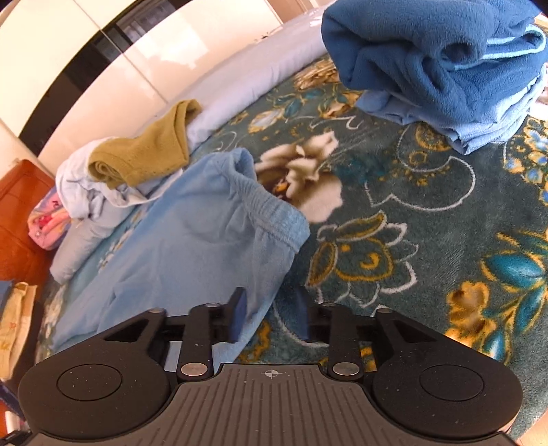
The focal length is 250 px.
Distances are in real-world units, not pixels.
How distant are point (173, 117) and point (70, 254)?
46.7 cm

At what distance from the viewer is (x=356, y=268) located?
163 mm

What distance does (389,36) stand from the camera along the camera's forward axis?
0.12m

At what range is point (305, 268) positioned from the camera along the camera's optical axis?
18.5 cm

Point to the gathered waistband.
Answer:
(271, 213)

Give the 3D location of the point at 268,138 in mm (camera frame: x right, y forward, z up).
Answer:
(-4, 346, 137)

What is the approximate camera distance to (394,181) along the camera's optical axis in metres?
0.18

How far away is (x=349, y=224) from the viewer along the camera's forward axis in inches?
7.28

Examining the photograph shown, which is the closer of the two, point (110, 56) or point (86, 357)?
point (86, 357)

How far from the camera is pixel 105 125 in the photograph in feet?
4.79

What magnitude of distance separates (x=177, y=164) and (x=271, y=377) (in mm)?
478

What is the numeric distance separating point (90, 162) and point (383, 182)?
19.84 inches

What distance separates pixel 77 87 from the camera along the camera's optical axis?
8.100ft

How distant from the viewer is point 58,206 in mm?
931

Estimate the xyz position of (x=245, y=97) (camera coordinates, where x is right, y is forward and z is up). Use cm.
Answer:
(-5.3, 47.5, 28.4)

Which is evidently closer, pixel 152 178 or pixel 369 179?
pixel 369 179

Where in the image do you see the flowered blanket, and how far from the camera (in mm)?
[428,240], 144 mm

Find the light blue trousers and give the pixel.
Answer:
(192,247)

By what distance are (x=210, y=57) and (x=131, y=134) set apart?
0.80 meters

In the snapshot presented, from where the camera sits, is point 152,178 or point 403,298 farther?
point 152,178
